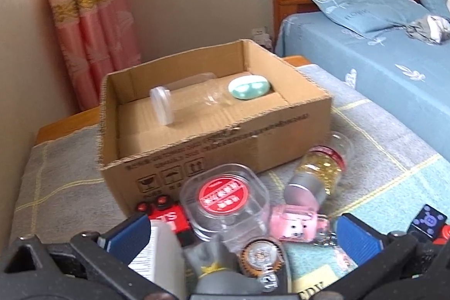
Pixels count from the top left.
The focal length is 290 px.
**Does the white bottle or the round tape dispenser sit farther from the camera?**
The round tape dispenser is further.

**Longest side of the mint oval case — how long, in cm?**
I'd say 6.2 cm.

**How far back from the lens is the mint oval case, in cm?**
Somewhere near 41.7 cm.

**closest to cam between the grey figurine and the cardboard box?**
the grey figurine

